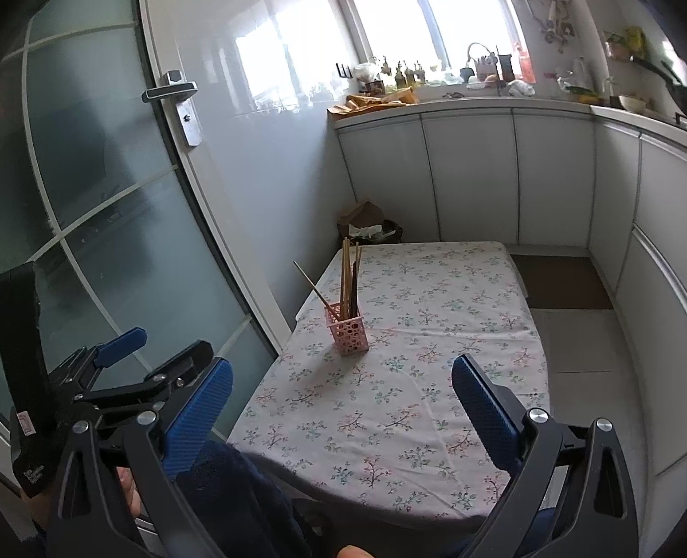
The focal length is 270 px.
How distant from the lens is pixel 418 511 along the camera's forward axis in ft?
0.919

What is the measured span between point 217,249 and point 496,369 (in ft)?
1.975

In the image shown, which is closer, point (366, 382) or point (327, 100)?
point (366, 382)

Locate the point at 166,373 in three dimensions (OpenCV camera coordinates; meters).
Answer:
(-0.101, 0.053, 0.125)

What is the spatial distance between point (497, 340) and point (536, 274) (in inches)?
31.45

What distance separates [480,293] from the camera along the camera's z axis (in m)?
0.632

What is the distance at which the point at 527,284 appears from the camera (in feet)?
3.329

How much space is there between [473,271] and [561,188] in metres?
0.713

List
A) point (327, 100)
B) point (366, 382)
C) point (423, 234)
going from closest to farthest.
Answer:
point (366, 382) → point (327, 100) → point (423, 234)

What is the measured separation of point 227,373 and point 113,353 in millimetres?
151

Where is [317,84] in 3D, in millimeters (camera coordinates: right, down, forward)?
(-116, -871, 994)

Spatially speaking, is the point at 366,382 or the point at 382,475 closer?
the point at 382,475

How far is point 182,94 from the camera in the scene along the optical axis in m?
0.350

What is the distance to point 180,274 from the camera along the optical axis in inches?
17.31

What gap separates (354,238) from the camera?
1.100m

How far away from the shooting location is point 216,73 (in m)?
0.539

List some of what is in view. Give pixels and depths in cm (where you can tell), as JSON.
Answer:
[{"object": "handle", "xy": [170, 91], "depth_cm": 30.7}, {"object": "frosted glass door", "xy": [104, 239]}]

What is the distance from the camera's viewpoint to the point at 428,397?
452 mm
